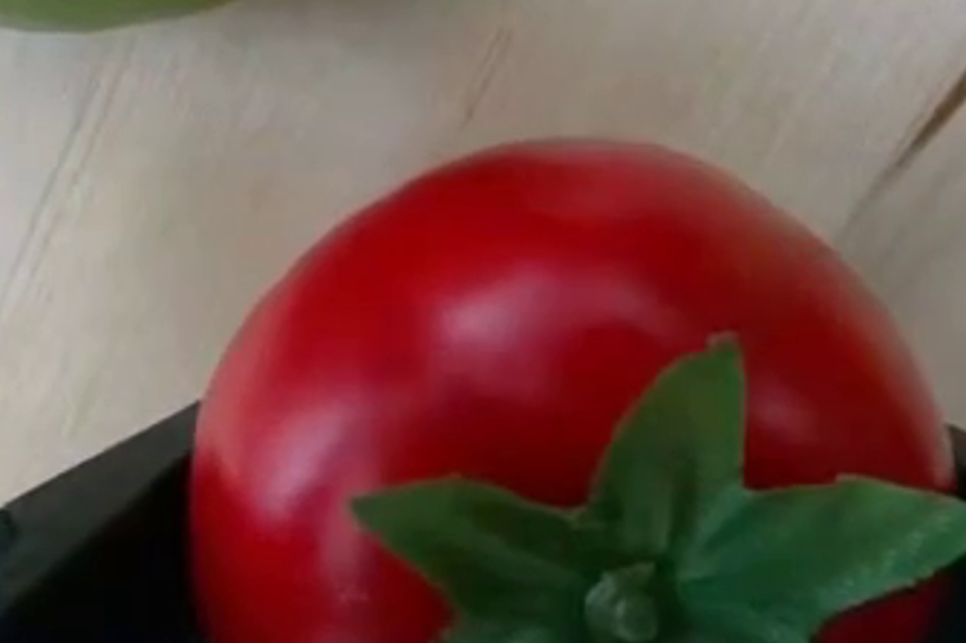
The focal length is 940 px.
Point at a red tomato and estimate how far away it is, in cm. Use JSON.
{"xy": [448, 353], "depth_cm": 7.0}
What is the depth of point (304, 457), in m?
0.072
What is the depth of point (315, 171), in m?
0.119
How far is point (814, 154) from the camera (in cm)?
11.7
